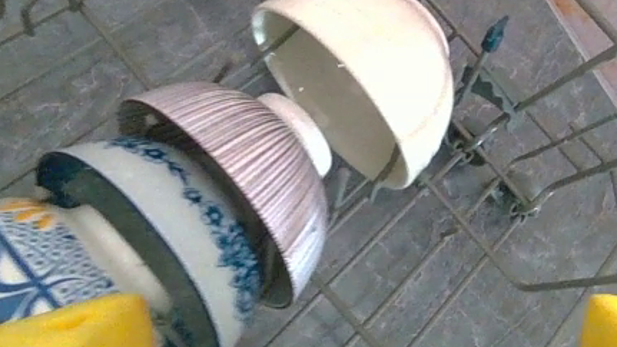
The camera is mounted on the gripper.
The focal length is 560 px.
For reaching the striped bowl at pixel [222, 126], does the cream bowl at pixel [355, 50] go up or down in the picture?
Down
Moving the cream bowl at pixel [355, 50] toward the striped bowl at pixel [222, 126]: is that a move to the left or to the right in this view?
Left
